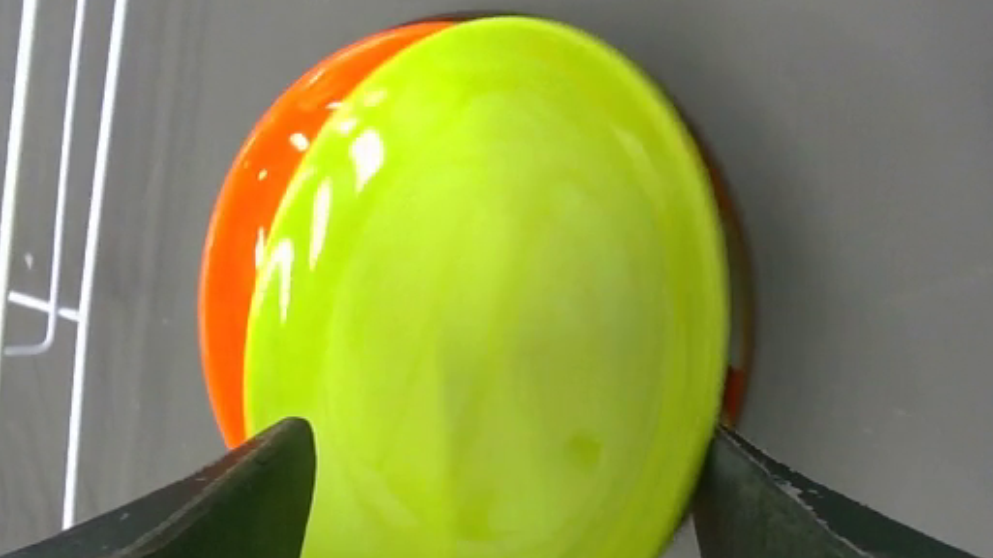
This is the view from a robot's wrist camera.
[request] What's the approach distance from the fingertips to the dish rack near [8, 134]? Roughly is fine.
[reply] 0.17 metres from the fingertips.
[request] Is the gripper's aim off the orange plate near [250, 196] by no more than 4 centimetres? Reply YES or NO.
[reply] NO
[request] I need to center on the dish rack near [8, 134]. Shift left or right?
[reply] For the dish rack near [8, 134], it's left.
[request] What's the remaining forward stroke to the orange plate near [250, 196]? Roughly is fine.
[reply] Something like 0.09 metres.
